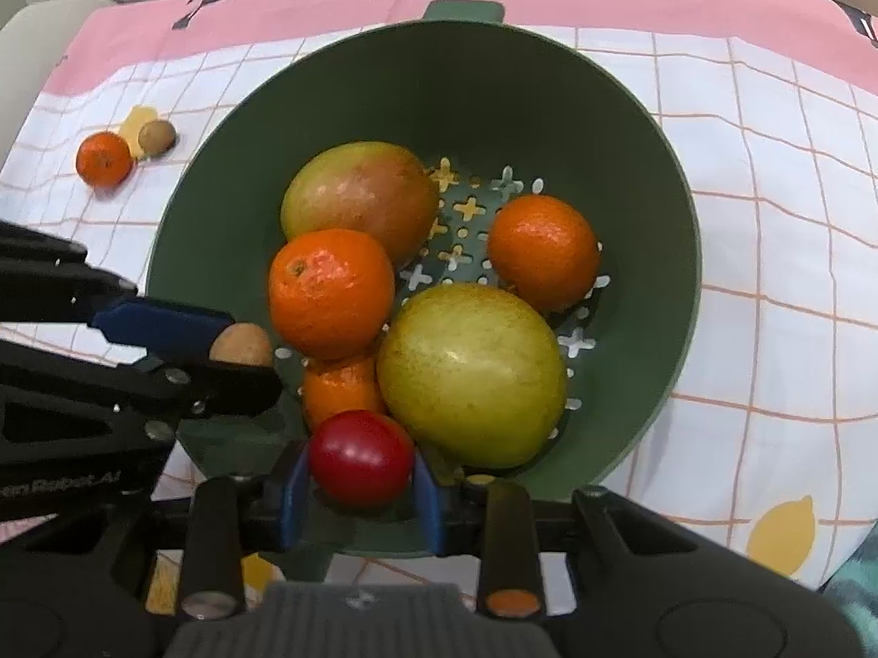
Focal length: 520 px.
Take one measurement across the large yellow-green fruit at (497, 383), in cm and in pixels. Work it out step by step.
Real size: about 6.5 cm
Endpoints: (390, 329), (559, 414)
Size in pixels = sqrt((559 - 390)^2 + (414 - 329)^2) = 189 px
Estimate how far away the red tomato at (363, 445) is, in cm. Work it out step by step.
Real size: about 2.7 cm
Endpoints: (344, 504), (375, 413)
Size in pixels = sqrt((375 - 344)^2 + (504 - 413)^2) = 96 px
Depth = focal length * real size / size in pixels = 520 * 2.7 / 96 = 14.6 cm
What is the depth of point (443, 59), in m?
0.190
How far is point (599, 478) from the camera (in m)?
0.116
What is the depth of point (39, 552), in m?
0.063
